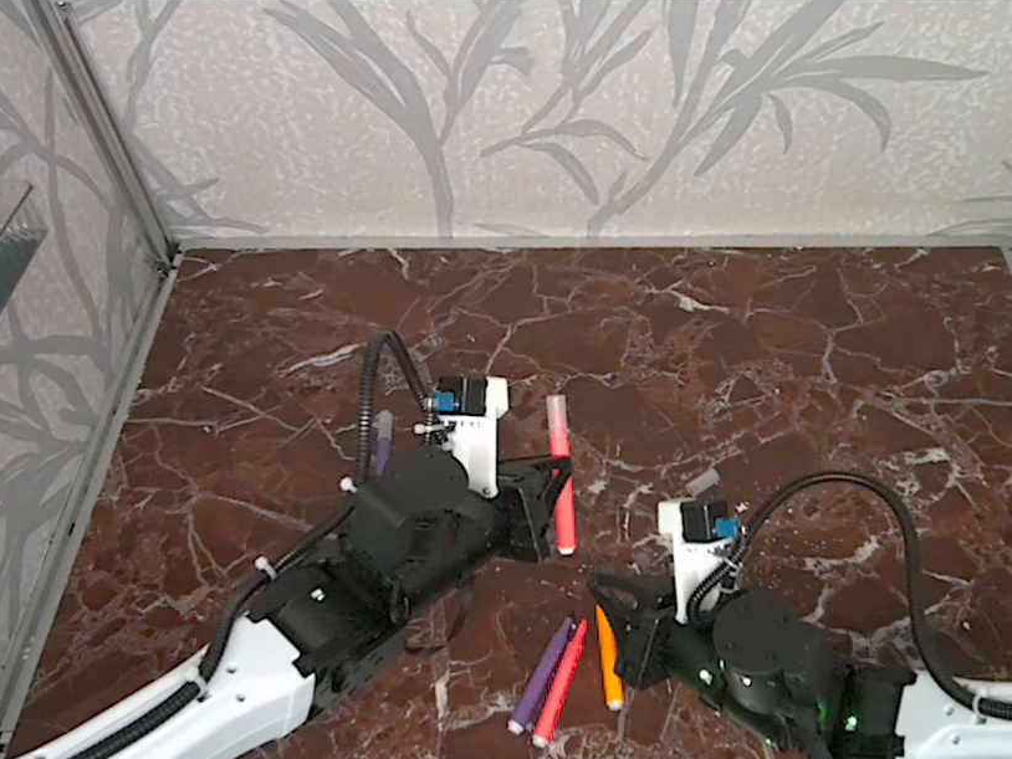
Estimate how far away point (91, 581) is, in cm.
93.6
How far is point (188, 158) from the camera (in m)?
1.164
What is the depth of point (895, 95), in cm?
111.5
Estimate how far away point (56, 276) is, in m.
1.042
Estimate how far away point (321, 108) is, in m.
1.111
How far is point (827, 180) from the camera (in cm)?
121.6
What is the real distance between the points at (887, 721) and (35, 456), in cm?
88.9
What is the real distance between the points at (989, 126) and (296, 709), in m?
1.042
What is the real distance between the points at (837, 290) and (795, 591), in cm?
43.0
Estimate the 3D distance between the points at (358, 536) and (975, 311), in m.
0.898
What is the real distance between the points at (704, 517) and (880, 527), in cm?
37.3
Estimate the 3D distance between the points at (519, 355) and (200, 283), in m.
0.439
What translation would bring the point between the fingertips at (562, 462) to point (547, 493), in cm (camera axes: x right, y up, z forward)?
-1.2, -2.1, -2.8
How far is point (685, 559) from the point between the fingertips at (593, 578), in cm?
10.9
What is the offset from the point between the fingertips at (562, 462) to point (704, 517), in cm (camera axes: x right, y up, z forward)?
10.7, -2.9, -8.2
